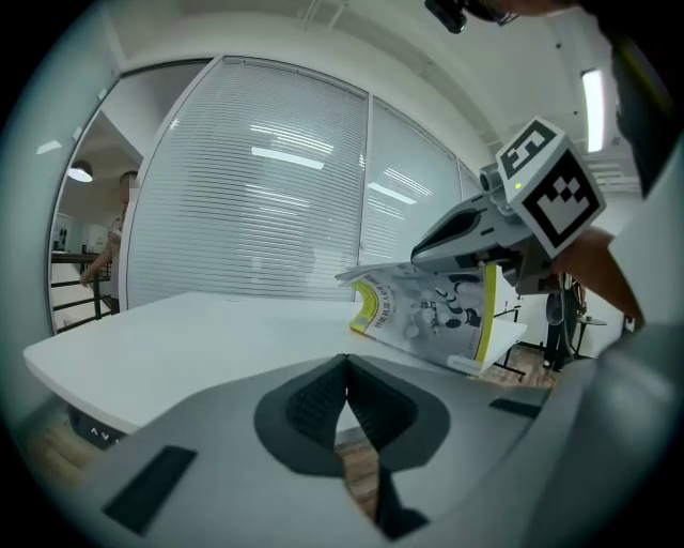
From the look of it, the surface at (328,174) is 732 mm from the camera.
Along the camera's viewing axis, the surface at (432,233) is 184 mm out.
The distance from the camera to the surface at (395,359) comes out to 224 mm.
The camera sees the surface at (207,198) at a depth of 515 mm.
The camera sees the surface at (467,224) at a depth of 159 mm.
The camera's distance to the surface at (254,237) is greater than its distance to the surface at (319,308) by 80 mm.
